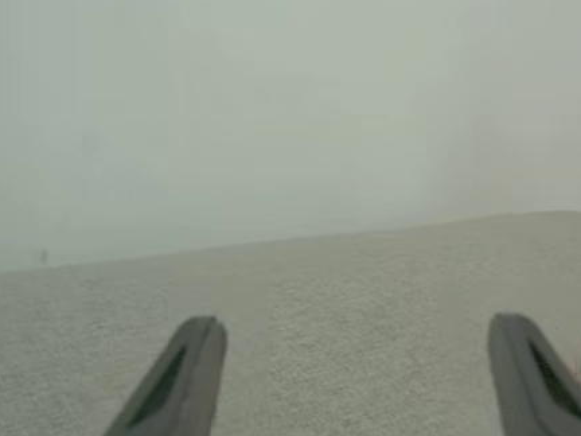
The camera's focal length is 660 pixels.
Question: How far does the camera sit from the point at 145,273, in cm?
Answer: Its depth is about 34.0cm.

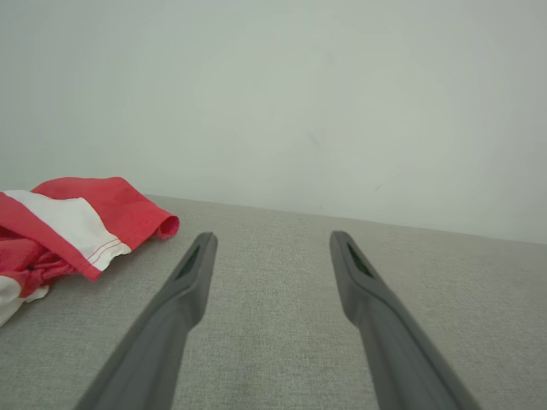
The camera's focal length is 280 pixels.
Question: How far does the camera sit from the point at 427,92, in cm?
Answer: Its depth is about 58.7cm.

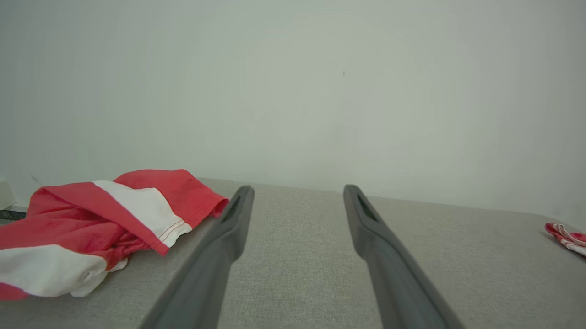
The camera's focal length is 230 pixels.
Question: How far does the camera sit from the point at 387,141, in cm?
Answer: Its depth is about 63.5cm.

